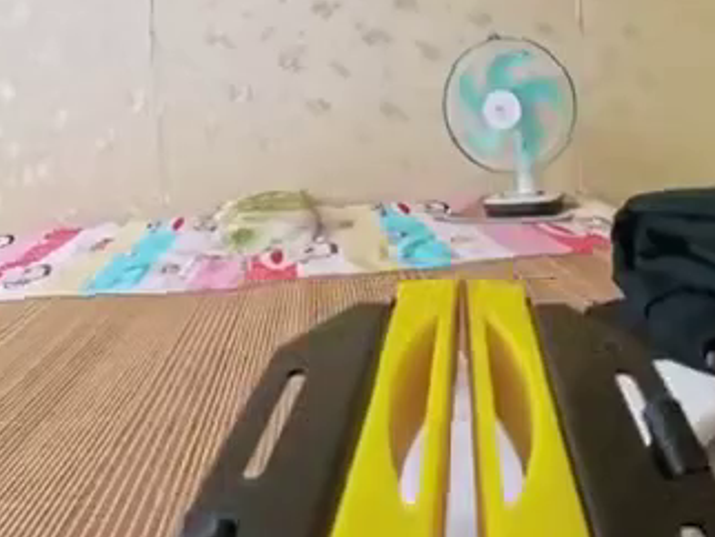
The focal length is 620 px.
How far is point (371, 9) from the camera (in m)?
1.846
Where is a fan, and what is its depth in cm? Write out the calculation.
Pixel: (505, 105)
Edges: (447, 126), (573, 126)
Size in the image = 573 − 447 = 126 px
Real size ≈ 37.3 cm
Distance = focal length × real size ÷ size in the image = 620 × 37.3 ÷ 126 = 183.5 cm
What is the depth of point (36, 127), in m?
1.759
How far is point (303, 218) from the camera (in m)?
1.641
